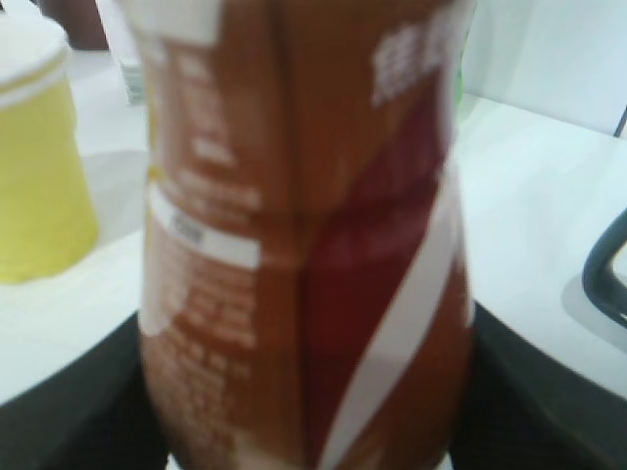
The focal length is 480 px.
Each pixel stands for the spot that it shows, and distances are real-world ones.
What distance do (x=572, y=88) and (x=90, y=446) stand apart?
33.3 centimetres

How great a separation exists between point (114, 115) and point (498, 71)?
0.256m

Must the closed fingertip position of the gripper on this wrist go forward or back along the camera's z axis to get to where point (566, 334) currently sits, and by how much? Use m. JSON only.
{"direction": "forward", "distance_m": 0.068}

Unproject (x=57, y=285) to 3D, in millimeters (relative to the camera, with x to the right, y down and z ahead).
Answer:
(-107, 28, 201)

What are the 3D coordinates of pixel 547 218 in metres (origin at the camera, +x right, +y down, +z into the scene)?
(0.115, 0.001, 0.241)

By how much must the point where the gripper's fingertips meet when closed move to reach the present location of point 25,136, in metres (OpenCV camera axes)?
(-0.095, -0.052, 0.040)

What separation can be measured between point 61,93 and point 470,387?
16.3 cm

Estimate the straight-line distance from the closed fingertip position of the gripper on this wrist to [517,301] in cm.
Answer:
11.9

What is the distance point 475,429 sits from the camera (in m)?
0.088

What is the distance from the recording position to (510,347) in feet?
0.282

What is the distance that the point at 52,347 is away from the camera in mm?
178

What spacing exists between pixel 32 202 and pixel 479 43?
28.2 cm

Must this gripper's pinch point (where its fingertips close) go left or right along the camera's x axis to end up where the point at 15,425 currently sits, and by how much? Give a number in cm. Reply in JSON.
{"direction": "left", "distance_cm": 4.0}

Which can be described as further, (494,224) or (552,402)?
(494,224)

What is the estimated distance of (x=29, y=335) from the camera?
0.182 meters

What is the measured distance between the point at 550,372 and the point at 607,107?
0.286 m

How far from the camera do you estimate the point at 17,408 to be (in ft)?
0.230

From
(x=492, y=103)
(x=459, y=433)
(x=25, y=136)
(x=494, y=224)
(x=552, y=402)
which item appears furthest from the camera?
(x=492, y=103)

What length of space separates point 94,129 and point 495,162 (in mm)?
242

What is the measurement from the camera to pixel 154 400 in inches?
3.17

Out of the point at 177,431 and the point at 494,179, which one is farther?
the point at 494,179

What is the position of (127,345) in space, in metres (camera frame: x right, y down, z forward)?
(-0.034, 0.023, 0.088)

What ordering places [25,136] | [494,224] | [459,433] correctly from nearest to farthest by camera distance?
[459,433]
[25,136]
[494,224]

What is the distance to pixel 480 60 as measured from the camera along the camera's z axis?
328 mm

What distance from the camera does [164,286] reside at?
71mm

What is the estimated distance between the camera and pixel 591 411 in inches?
2.61

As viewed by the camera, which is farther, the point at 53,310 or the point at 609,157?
the point at 609,157
